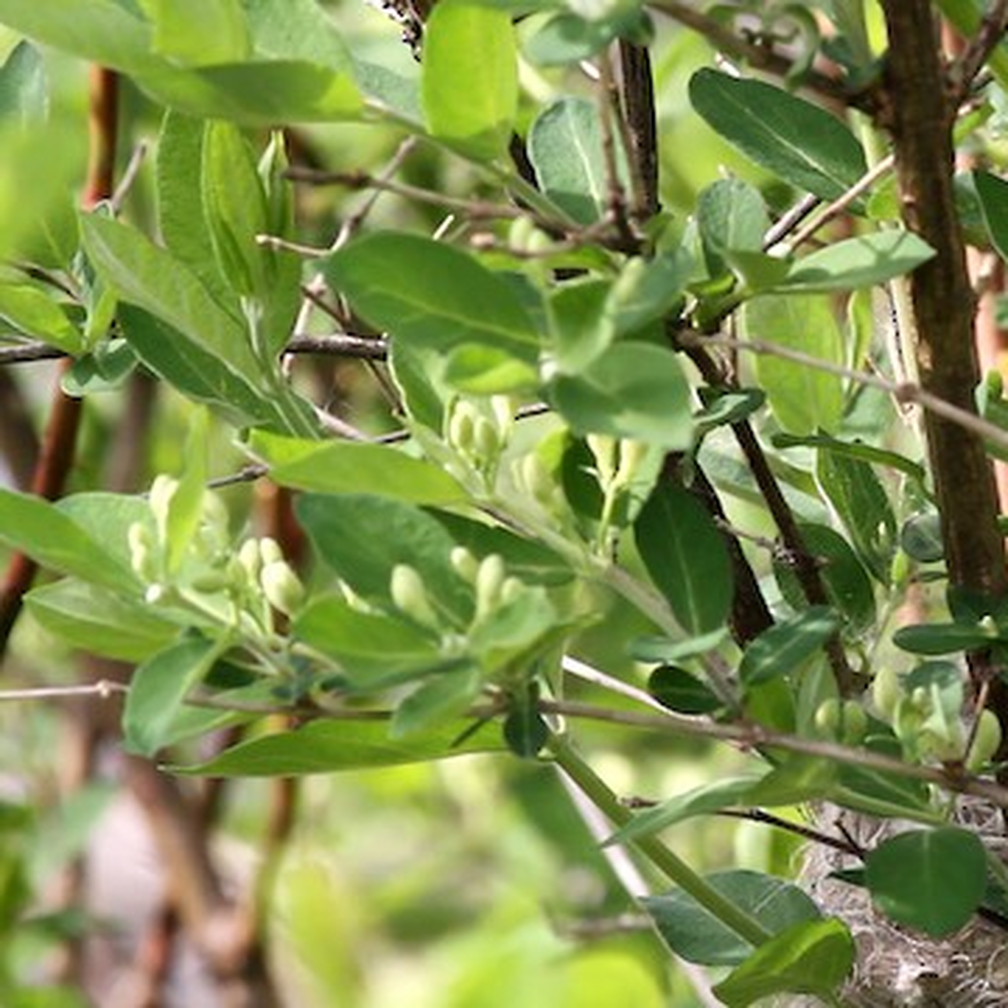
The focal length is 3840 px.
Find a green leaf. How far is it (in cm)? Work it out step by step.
Pixel: (345, 749)
Opposite edges: (169, 768), (502, 737)
Apparent size = sqrt((502 - 169)^2 + (768 - 737)^2) = 334 px
True size: about 4.0 cm
Depth = focal length * true size / apparent size = 3840 * 4.0 / 334 = 46.0 cm
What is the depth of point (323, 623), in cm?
41.5
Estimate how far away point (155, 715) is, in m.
0.42
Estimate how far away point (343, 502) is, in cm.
42.4
